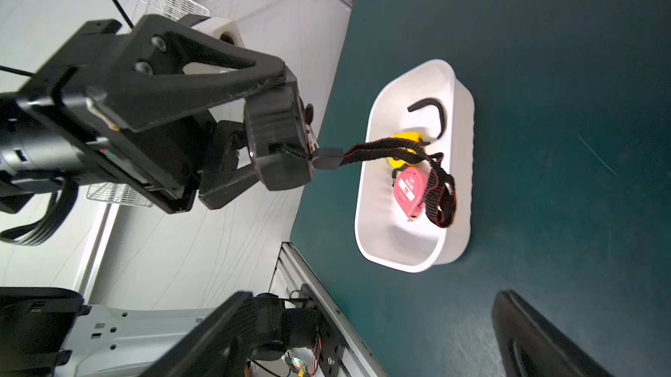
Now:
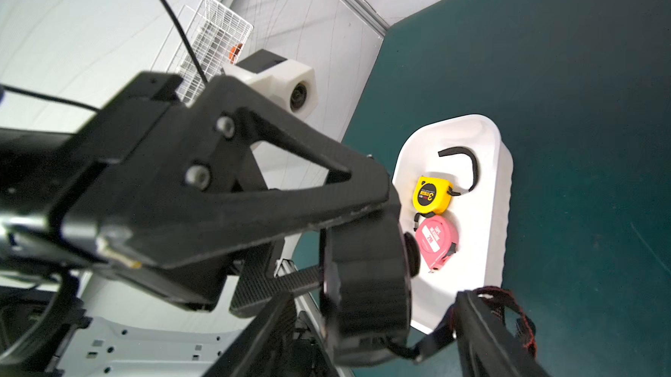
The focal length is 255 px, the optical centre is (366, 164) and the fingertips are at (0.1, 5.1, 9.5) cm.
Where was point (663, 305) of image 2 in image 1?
[607, 201]
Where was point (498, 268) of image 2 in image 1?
[465, 202]
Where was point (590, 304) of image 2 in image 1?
[546, 216]
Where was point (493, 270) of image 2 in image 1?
[461, 204]
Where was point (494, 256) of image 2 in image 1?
[460, 189]
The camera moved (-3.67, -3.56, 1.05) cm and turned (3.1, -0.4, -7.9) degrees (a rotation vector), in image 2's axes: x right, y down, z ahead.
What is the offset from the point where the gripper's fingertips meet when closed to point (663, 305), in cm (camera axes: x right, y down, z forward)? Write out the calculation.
Match in image 1: (607, 201)
Lens distortion: small
Without the rotation = (607, 201) rotated by (-3.1, 0.4, 7.9) degrees = (605, 249)
Shift in x = 605 - 663 = -58 px
Pixels from centre = 605 - 366 = 239 px
Depth = (focal length * move right - pixels from centre * move ahead) / shift = (255 * (-3.67) - 239 * 1.05) / (-58) = (-935.85 - 250.95) / (-58) = -1186.8 / (-58) = 20.5 cm
Right of the camera ~ 24.0 cm
Down from the camera ~ 10.7 cm
Offset = (right, down, depth) - fingertips = (24.0, 10.7, 20.5) - (0.1, 5.1, 9.5) = (23.9, 5.6, 11.0) cm
Is that point where the fingertips would close? no
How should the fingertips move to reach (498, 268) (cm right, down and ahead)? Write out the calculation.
Match in image 1: (465, 202)
Lens distortion: small, but non-square pixels can throw off triangulation
Depth ~ 28.2 cm
Right of the camera ~ 14.6 cm
Down from the camera ~ 10.7 cm
Offset = (right, down, depth) - fingertips = (14.6, 10.7, 28.2) - (0.1, 5.1, 9.5) = (14.5, 5.6, 18.7) cm
Is that point where the fingertips would close? no
